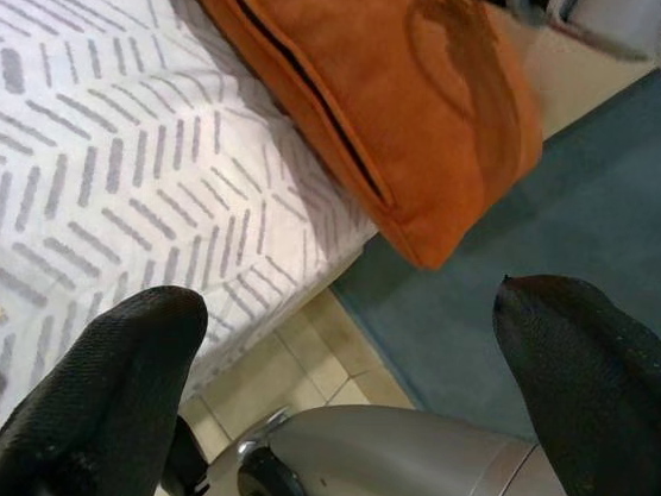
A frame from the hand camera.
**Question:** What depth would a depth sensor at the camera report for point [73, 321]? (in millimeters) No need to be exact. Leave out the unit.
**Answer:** 228

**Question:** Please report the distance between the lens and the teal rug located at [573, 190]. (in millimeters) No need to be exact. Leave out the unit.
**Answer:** 590

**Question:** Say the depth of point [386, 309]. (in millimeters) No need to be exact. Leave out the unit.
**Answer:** 843

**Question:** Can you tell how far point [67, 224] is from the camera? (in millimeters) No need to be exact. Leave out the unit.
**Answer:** 242

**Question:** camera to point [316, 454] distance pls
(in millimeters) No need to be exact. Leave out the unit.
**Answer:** 344

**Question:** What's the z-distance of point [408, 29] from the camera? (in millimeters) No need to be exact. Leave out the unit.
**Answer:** 332

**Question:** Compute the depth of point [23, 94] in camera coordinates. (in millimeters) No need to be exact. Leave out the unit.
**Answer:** 257

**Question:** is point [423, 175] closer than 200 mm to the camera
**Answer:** No.

